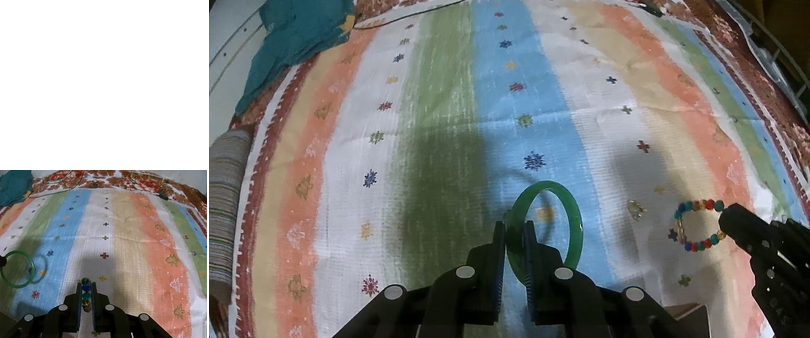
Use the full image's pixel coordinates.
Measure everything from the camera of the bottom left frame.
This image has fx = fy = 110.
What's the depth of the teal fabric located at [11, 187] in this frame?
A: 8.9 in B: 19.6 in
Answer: B: 19.6 in
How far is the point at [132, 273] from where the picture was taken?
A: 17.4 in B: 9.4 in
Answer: B: 9.4 in
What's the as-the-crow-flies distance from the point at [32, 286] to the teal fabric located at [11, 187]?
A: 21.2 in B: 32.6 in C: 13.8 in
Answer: B: 32.6 in
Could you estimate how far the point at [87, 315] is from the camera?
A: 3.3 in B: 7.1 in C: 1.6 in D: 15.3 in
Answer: B: 7.1 in
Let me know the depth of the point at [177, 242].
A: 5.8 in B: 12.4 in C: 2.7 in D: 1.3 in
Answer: B: 12.4 in
